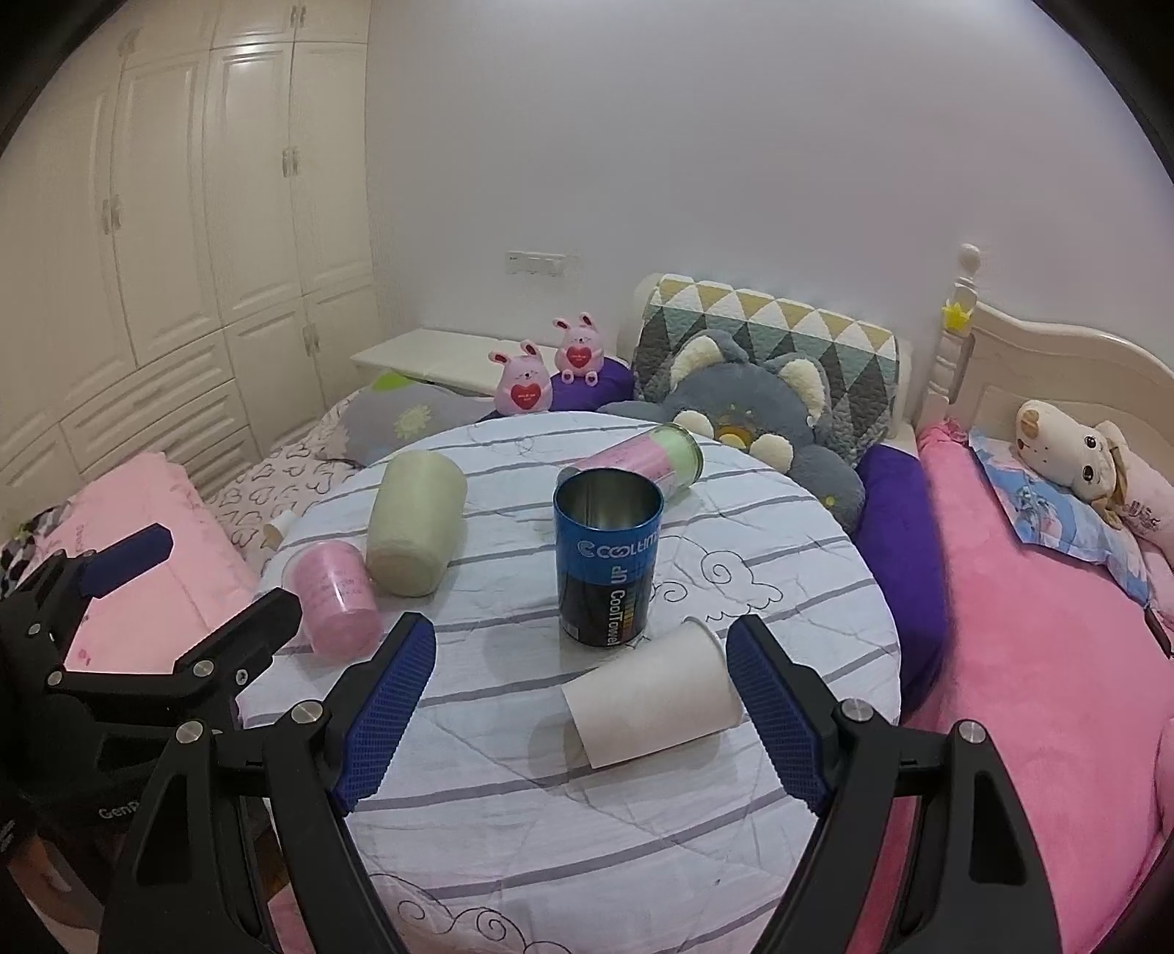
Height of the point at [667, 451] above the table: 5.7 cm
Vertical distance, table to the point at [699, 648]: 6.5 cm
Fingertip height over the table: 15.1 cm
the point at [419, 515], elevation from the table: 5.7 cm
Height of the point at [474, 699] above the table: 0.0 cm
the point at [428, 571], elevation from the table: 3.0 cm
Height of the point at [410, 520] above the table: 5.7 cm
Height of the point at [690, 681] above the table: 6.0 cm
